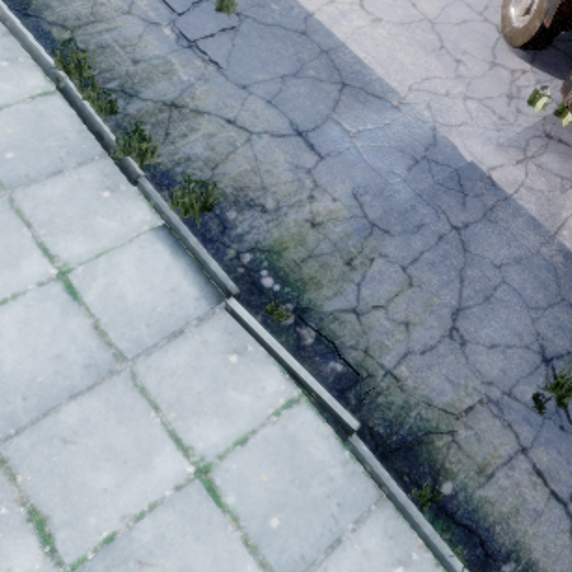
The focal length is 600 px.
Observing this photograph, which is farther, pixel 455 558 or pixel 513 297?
pixel 513 297

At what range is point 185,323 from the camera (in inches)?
199

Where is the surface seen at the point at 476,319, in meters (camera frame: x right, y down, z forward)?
(1.84, 0.30, 5.61)

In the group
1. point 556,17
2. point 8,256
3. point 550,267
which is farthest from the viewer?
point 556,17

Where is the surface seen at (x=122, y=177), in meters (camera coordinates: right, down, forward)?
(-1.53, -1.05, 5.76)

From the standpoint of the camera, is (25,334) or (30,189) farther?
(30,189)

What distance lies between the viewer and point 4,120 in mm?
5871

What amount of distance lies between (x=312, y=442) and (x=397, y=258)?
2039 mm

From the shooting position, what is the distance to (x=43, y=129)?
5894mm

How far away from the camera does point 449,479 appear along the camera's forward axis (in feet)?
15.7

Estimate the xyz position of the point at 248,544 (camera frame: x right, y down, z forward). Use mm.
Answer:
(-230, 1764, 4333)

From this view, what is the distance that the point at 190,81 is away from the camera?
6.60m

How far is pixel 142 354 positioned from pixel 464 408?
2.68 meters

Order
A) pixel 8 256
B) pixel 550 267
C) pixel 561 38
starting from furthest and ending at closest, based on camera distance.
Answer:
pixel 561 38 > pixel 550 267 > pixel 8 256

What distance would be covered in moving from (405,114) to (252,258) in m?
2.89

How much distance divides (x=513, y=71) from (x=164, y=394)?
20.9 ft

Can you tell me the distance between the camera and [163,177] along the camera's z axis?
19.1 feet

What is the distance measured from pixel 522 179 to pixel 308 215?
2.74 metres

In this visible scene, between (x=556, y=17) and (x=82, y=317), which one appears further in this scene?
(x=556, y=17)

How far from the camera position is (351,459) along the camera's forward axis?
187 inches

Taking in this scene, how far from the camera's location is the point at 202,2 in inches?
290

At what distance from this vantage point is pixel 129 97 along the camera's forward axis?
6.31 m

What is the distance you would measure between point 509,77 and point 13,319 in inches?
263
